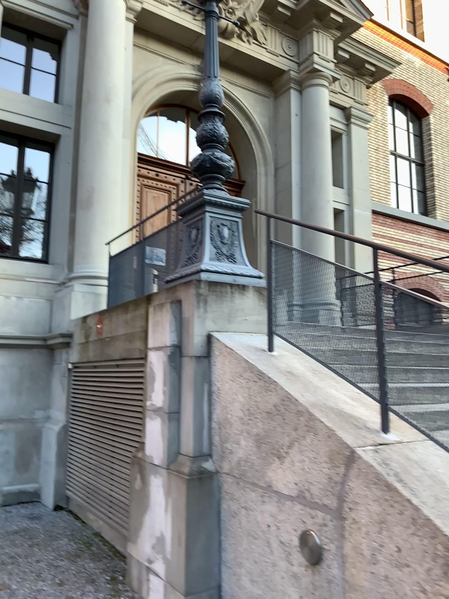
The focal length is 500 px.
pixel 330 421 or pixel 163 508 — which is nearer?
pixel 330 421

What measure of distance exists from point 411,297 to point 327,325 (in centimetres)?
66

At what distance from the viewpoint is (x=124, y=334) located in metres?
4.41

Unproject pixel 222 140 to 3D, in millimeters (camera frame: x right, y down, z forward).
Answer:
(-12, -1308, 4254)

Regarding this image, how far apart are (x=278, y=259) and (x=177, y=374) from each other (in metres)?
1.08

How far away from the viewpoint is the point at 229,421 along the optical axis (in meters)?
3.26

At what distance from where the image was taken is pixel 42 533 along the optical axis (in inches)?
184

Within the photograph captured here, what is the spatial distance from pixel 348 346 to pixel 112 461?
2772mm

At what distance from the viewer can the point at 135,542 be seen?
3758mm

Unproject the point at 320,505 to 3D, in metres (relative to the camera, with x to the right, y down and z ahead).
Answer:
(0.49, 1.07, 2.50)

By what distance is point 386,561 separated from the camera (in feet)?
6.81

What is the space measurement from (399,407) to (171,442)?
1.69m

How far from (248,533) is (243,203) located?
2472mm

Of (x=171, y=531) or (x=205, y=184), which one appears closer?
(x=171, y=531)

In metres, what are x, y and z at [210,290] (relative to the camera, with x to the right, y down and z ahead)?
(-0.10, -0.02, 3.71)

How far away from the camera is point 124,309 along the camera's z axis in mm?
4426

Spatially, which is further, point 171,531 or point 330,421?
point 171,531

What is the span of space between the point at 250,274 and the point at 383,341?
1.43m

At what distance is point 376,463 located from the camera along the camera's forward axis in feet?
7.25

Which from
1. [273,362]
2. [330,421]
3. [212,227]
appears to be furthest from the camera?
[212,227]

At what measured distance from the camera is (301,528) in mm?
2607

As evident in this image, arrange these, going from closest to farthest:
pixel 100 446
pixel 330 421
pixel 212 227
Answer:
pixel 330 421, pixel 212 227, pixel 100 446

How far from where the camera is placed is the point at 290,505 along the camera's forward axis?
2.71 meters
